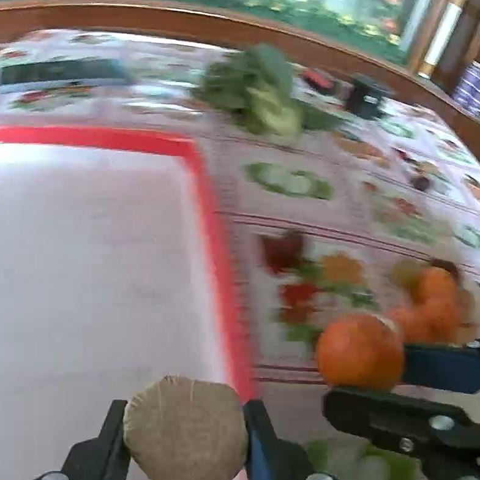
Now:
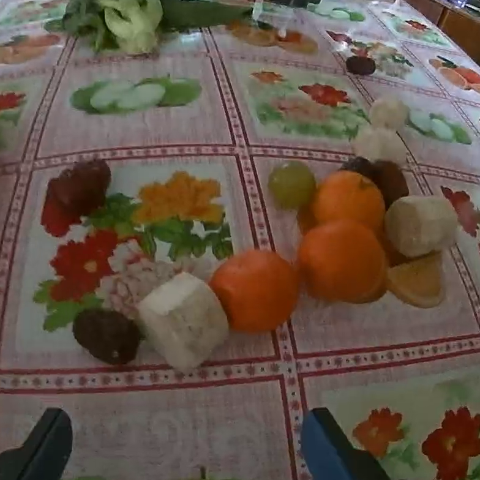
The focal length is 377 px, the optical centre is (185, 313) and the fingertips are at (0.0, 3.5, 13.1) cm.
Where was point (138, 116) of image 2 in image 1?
[298, 200]
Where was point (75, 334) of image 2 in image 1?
[313, 346]
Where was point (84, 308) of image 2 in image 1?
[313, 330]
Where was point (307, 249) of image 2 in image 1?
[424, 313]
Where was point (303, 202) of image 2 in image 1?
[412, 284]
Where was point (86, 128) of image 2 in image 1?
[263, 199]
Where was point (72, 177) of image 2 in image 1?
[283, 238]
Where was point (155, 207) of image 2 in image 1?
[333, 271]
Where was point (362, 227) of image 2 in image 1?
[452, 303]
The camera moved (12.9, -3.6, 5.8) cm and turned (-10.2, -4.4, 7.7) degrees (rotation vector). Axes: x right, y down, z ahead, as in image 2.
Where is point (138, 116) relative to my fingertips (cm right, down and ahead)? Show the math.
In image 1: (298, 200)
Lens distortion: too large to triangulate
Depth ≈ 20.6 cm
Right of the camera ≈ -2.9 cm
Down from the camera ≈ -12.0 cm
Offset = (right, down, depth) - fingertips = (-2.9, -12.0, 20.6) - (0.0, 3.5, 13.1) = (-2.9, -15.5, 7.5) cm
If I closed now, would that point be between the fingertips? no
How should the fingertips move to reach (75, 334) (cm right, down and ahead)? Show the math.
In image 1: (313, 346)
Lens distortion: small
Corrected for the turn = (313, 346) rotated by (10.2, 4.4, -7.7) degrees = (346, 259)
Shift in x = 346 - 75 = 271 px
Pixels from centre = 346 - 185 = 161 px
Depth = (focal length × move right - pixels from centre × move ahead) / shift = (377 × 12.9 - 161 × 5.8) / 271 = (4863.3 - 933.8) / 271 = 3929.5 / 271 = 14.5 cm
Right of the camera ≈ -4.4 cm
Down from the camera ≈ 0.8 cm
Offset = (right, down, depth) - fingertips = (-4.4, 0.8, 14.5) - (0.0, 3.5, 13.1) = (-4.4, -2.7, 1.4) cm
If I closed now, would that point be between the fingertips? no
